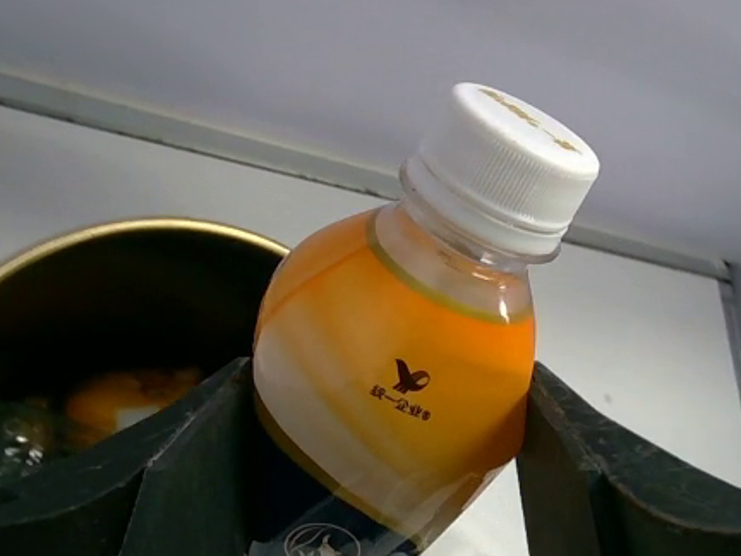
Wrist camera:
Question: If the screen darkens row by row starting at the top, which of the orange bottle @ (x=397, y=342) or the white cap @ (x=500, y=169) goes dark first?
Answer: the white cap

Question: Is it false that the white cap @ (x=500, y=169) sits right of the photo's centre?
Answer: no

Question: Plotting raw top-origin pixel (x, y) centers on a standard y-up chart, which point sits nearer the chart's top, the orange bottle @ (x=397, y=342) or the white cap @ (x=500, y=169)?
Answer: the orange bottle

